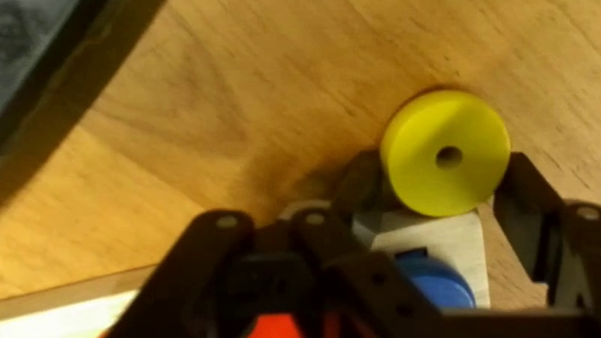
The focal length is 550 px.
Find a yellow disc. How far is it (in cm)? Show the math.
Location: (444, 148)
Edge pixels: (387, 176), (505, 129)
Apparent span = sqrt((505 - 387)^2 + (176 - 129)^2) = 127 px
Real span: about 3.6 cm
Depth = focal length * real span / apparent span = 550 * 3.6 / 127 = 15.6 cm
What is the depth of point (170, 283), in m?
0.10
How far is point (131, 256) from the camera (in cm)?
17.0
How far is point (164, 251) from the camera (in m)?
0.17
